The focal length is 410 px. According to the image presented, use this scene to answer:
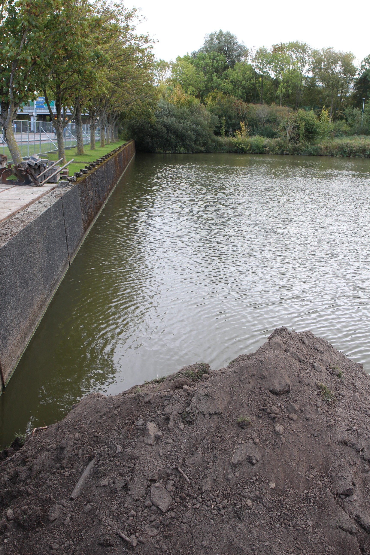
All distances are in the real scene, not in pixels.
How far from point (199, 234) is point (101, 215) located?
494 centimetres

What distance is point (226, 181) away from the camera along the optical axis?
86.9 ft

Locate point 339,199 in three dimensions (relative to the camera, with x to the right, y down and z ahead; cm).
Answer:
(817, -414, 2164)

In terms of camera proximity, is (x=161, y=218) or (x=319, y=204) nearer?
(x=161, y=218)

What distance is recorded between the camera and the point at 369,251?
500 inches

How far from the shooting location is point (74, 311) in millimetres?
8320

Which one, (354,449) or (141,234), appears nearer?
(354,449)

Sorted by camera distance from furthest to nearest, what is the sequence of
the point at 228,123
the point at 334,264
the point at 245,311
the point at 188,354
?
the point at 228,123 > the point at 334,264 > the point at 245,311 > the point at 188,354

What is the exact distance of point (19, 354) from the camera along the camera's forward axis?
661cm

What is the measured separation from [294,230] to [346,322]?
7.31 metres

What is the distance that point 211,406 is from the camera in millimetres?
3920

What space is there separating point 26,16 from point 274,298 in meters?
12.2

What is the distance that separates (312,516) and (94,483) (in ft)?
5.83

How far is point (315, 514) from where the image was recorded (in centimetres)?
319

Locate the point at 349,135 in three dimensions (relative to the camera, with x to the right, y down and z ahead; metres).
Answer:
(25.76, -22.24, 64.06)

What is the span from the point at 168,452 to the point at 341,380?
2.08 meters

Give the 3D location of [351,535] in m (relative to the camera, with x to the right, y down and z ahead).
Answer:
(1.26, 1.95, 3.10)

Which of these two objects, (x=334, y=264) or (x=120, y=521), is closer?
(x=120, y=521)

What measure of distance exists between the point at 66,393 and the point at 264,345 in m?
2.97

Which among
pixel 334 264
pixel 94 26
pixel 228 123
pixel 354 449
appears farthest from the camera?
pixel 228 123

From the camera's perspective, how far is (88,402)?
477 centimetres

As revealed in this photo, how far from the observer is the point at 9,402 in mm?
5664

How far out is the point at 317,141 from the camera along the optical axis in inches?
2188
